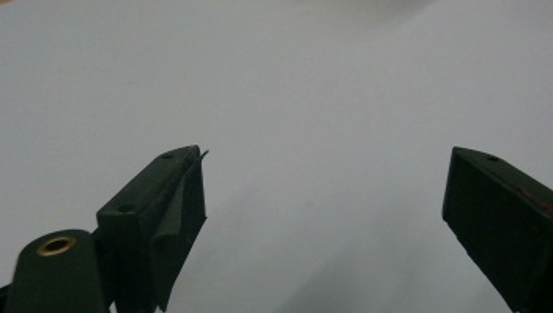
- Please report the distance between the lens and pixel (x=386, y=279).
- 13.4 centimetres
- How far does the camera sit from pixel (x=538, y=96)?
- 19.1 centimetres
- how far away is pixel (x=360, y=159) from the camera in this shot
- 17.3 centimetres
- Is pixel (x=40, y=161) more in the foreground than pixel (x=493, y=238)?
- No
